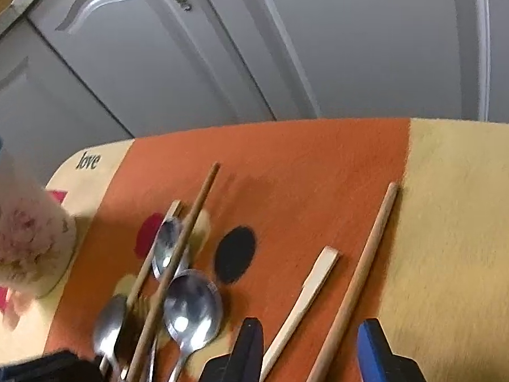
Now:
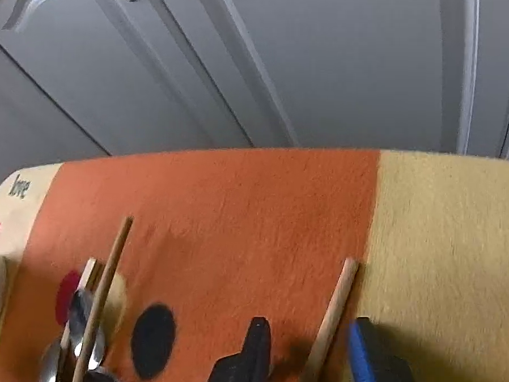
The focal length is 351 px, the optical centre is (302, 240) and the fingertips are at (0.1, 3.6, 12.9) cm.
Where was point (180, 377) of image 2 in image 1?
[258, 278]
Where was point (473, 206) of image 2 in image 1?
[484, 155]
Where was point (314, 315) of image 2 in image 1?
[365, 225]
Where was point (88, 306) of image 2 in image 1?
[178, 231]
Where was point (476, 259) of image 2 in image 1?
[487, 189]
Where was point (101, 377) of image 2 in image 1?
[193, 278]
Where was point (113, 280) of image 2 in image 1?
[200, 212]
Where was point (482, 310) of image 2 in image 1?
[493, 222]
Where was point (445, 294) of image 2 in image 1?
[464, 210]
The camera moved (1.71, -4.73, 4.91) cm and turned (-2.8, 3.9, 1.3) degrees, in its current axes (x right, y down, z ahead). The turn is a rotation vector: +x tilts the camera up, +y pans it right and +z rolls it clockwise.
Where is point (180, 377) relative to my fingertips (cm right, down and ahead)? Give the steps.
Match in image 1: (258, 278)
Lens distortion: too large to triangulate
Estimated depth ~ 13.9 cm
Right of the camera ~ -5.3 cm
Down from the camera ~ 6.0 cm
Offset = (right, down, depth) - fingertips = (-5.3, 6.0, 13.9) - (0.1, 3.6, 12.9) = (-5.4, 2.4, 1.0) cm
Between the fingers? no
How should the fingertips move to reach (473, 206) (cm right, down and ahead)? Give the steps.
Match in image 1: (484, 155)
Lens distortion: too large to triangulate
Estimated depth ~ 13.4 cm
Right of the camera ~ 7.1 cm
Down from the camera ~ -1.4 cm
Offset = (right, down, depth) - fingertips = (7.1, -1.4, 13.4) - (0.1, 3.6, 12.9) = (7.0, -5.0, 0.5) cm
Between the fingers? no
